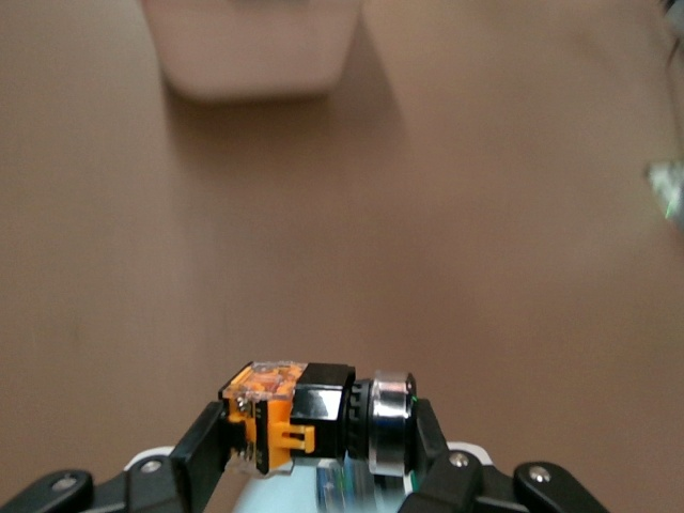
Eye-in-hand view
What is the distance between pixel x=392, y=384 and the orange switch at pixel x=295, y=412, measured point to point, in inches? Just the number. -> 1.3
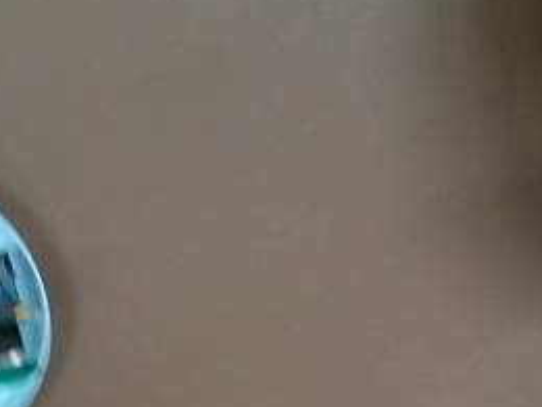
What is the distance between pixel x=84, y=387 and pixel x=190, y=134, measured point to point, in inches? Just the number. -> 6.8
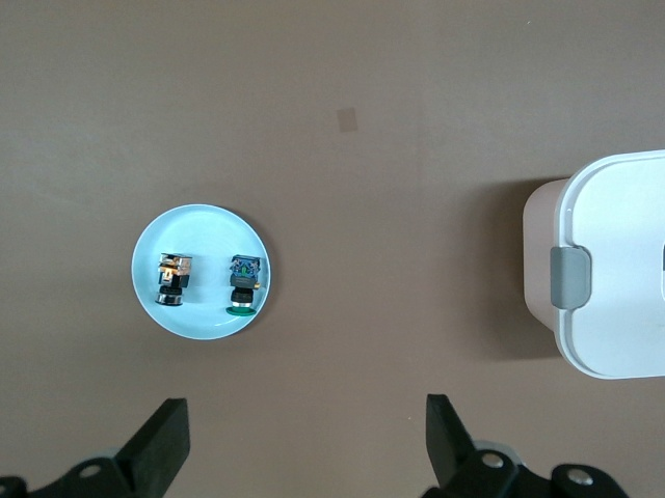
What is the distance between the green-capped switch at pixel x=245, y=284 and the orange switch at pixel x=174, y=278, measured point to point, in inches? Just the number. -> 3.6
